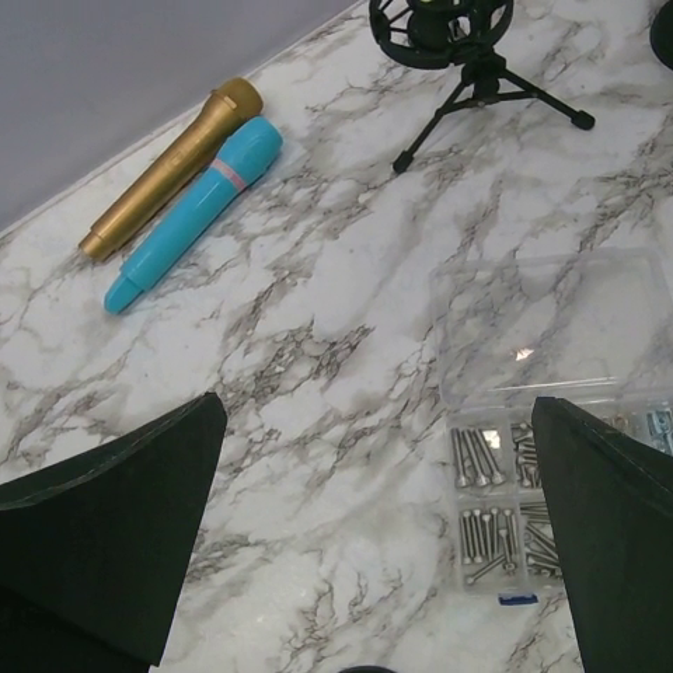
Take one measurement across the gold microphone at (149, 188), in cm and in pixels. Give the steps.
Real span ≈ 23.1 cm
Endpoints: (85, 253), (251, 86)
Span in the image = √((251 − 85)² + (253 − 86)²) = 235 px
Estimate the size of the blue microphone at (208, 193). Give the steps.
Real span ≈ 22.9 cm
Endpoints: (104, 301), (273, 128)
Span in the image = √((273 − 104)² + (301 − 128)²) = 242 px
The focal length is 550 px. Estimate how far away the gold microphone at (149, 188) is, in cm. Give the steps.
Depth = focal length × real span ÷ span in the image = 550 × 23.1 ÷ 235 = 54.1 cm
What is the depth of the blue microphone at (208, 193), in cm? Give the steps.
Depth = focal length × real span ÷ span in the image = 550 × 22.9 ÷ 242 = 52.0 cm
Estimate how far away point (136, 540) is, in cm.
10.1
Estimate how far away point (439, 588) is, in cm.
42.5
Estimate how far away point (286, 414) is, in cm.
47.9
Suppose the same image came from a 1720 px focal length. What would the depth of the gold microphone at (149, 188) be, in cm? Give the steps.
Depth = focal length × real span ÷ span in the image = 1720 × 23.1 ÷ 235 = 169.1 cm
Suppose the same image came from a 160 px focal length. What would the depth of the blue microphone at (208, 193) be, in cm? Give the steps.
Depth = focal length × real span ÷ span in the image = 160 × 22.9 ÷ 242 = 15.1 cm
